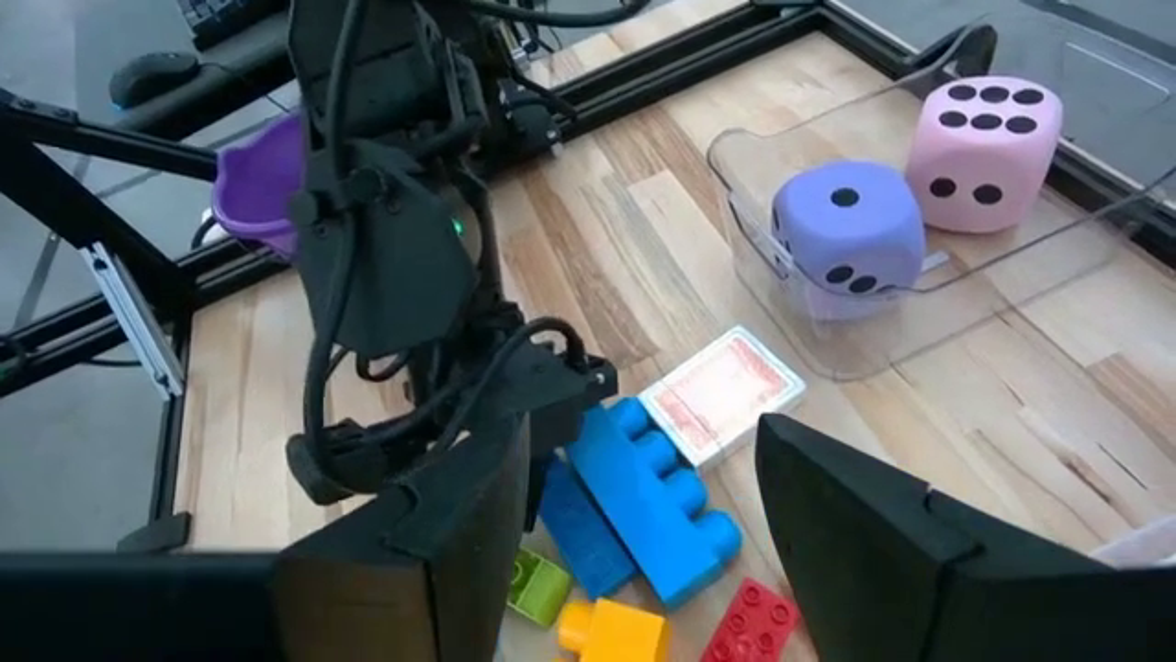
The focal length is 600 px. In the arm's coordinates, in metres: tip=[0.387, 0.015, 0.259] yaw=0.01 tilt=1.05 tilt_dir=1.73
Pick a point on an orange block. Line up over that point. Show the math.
Orange block: at (610, 633)
Spot straight below the gripper: below the picture
Offset right in the picture ≈ -0.061 m
Offset up in the picture ≈ 0.018 m
Picture right, in the arm's axes = (cos(yaw), sin(yaw)) = (cos(0.01), sin(0.01)) = (1.000, 0.010)
Picture up, in the arm's axes = (-sin(yaw), cos(yaw)) = (-0.010, 1.000)
Move = offset right × picture right + offset up × picture up = -0.061 × (1.000, 0.010) + 0.018 × (-0.010, 1.000) = (-0.061, 0.017) m
Goal = tip + move = (0.387, 0.015) + (-0.061, 0.017) = (0.326, 0.032) m
Distance to move = √((-0.061)² + 0.017²) = 0.063 m
Lined up already (within 0.02 m)? 0.063 ≥ 0.02, so no
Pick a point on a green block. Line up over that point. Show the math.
Green block: at (541, 582)
Spot straight below the gripper: below the picture
Offset right in the picture ≈ -0.105 m
Offset up in the picture ≈ 0.049 m
Picture right, in the arm's axes = (cos(yaw), sin(yaw)) = (cos(0.01), sin(0.01)) = (1.000, 0.010)
Picture up, in the arm's axes = (-sin(yaw), cos(yaw)) = (-0.010, 1.000)
Move = offset right × picture right + offset up × picture up = -0.105 × (1.000, 0.010) + 0.049 × (-0.010, 1.000) = (-0.105, 0.048) m
Goal = tip + move = (0.387, 0.015) + (-0.105, 0.048) = (0.282, 0.063) m
Distance to move = √((-0.105)² + 0.048²) = 0.115 m
Lined up already (within 0.02 m)? 0.115 ≥ 0.02, so no
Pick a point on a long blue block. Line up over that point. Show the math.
Long blue block: at (680, 539)
Spot straight below the gripper: below the picture
Offset right in the picture ≈ -0.019 m
Offset up in the picture ≈ 0.063 m
Picture right, in the arm's axes = (cos(yaw), sin(yaw)) = (cos(0.01), sin(0.01)) = (1.000, 0.010)
Picture up, in the arm's axes = (-sin(yaw), cos(yaw)) = (-0.010, 1.000)
Move = offset right × picture right + offset up × picture up = -0.019 × (1.000, 0.010) + 0.063 × (-0.010, 1.000) = (-0.020, 0.063) m
Goal = tip + move = (0.387, 0.015) + (-0.020, 0.063) = (0.367, 0.078) m
Distance to move = √((-0.020)² + 0.063²) = 0.066 m
Lined up already (within 0.02 m)? 0.066 ≥ 0.02, so no
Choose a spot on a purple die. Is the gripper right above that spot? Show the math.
Purple die: at (848, 219)
Spot straight below the gripper: below the picture
Offset right in the picture ≈ 0.107 m
Offset up in the picture ≈ 0.228 m
Picture right, in the arm's axes = (cos(yaw), sin(yaw)) = (cos(0.01), sin(0.01)) = (1.000, 0.010)
Picture up, in the arm's axes = (-sin(yaw), cos(yaw)) = (-0.010, 1.000)
Move = offset right × picture right + offset up × picture up = 0.107 × (1.000, 0.010) + 0.228 × (-0.010, 1.000) = (0.105, 0.229) m
Goal = tip + move = (0.387, 0.015) + (0.105, 0.229) = (0.492, 0.244) m
Distance to move = √(0.105² + 0.229²) = 0.252 m
Lined up (within 0.02 m)? 0.252 ≥ 0.02, so no
